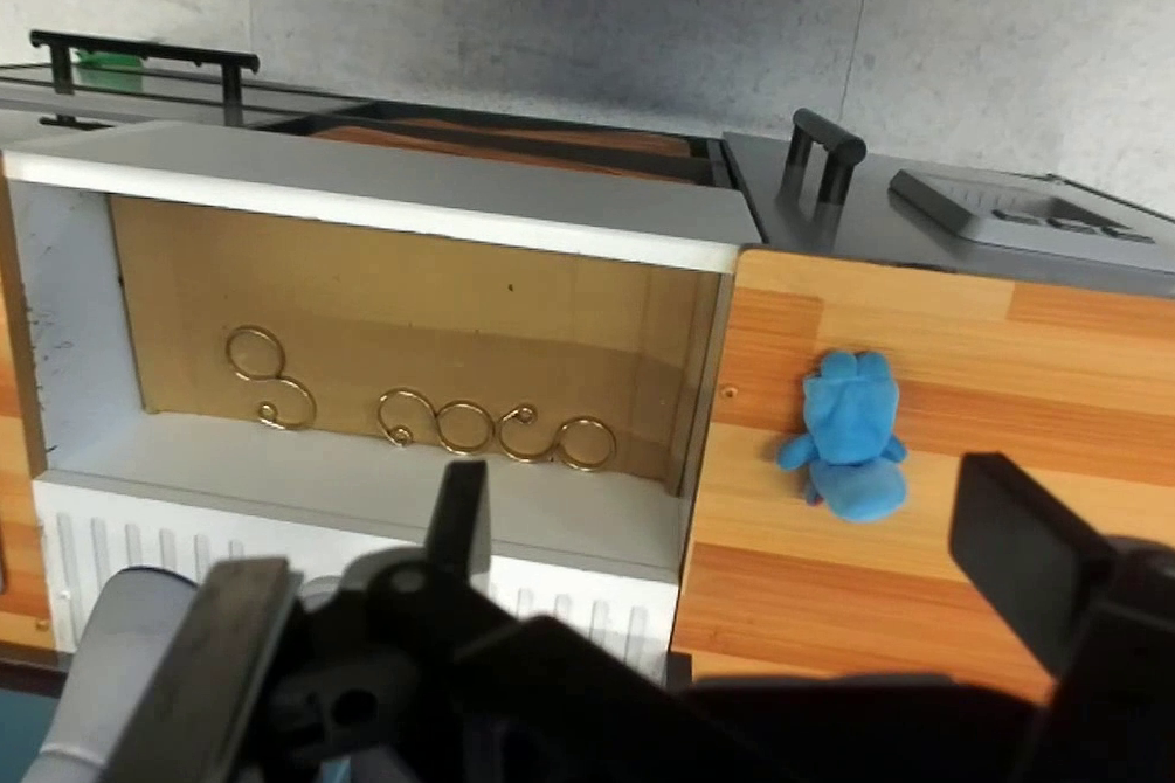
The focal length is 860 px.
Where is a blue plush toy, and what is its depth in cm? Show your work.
Position in the image: (847, 449)
Edges: (841, 352), (841, 518)
Apparent size = 518 − 352 = 166 px
True size ≈ 6.2 cm
Depth = focal length × true size / apparent size = 860 × 6.2 / 166 = 32.1 cm
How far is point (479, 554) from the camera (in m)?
0.132
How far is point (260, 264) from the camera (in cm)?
49.6
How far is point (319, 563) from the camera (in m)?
0.450
